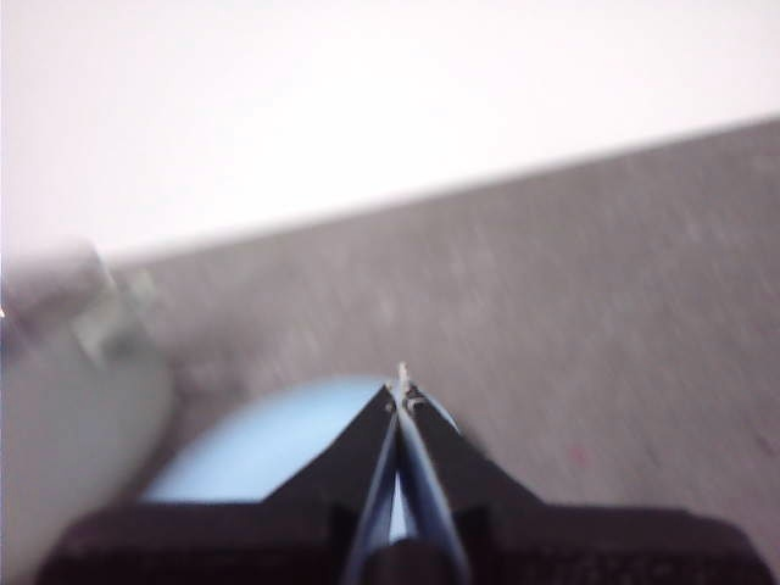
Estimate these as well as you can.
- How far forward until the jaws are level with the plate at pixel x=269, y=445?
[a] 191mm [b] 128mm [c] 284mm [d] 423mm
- a
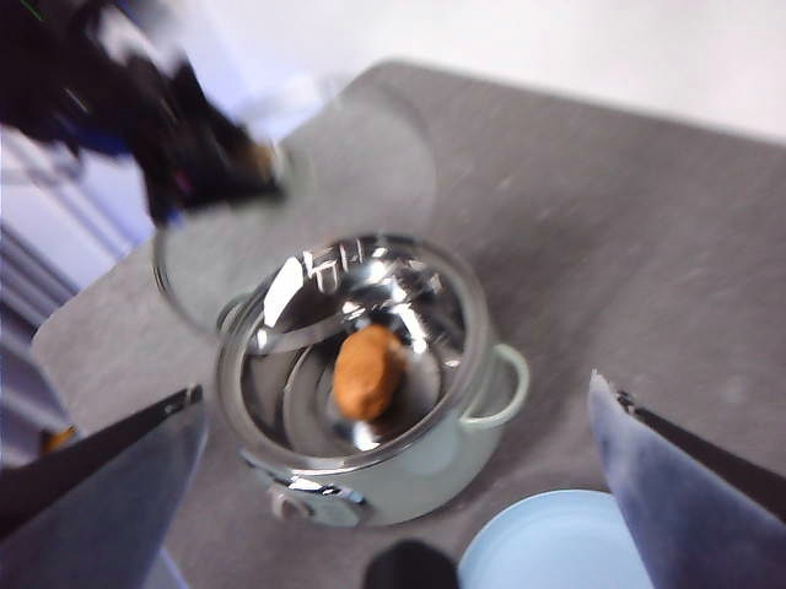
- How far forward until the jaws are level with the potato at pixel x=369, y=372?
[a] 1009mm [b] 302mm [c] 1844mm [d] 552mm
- b
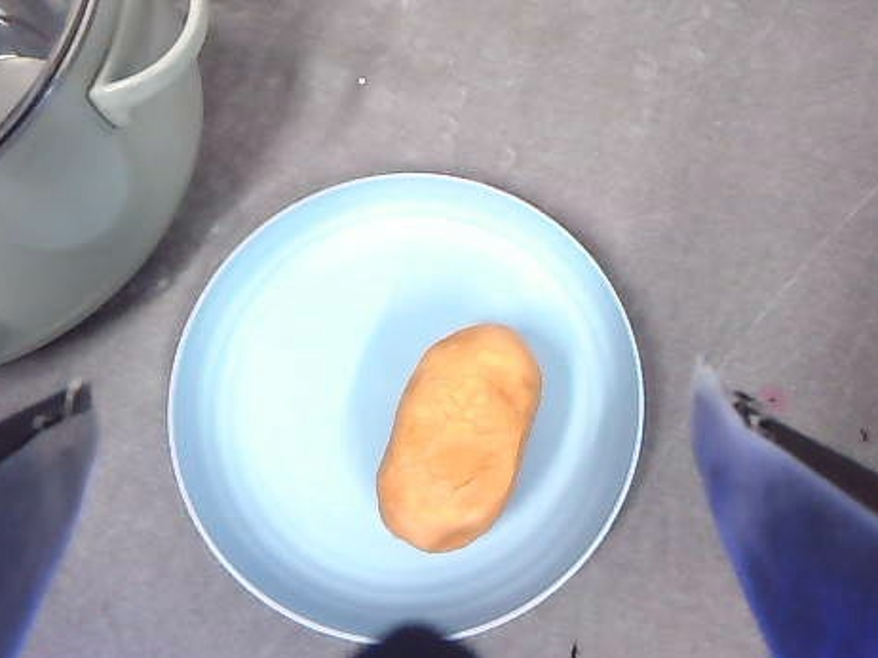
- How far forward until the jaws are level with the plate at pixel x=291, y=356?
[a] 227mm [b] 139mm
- a
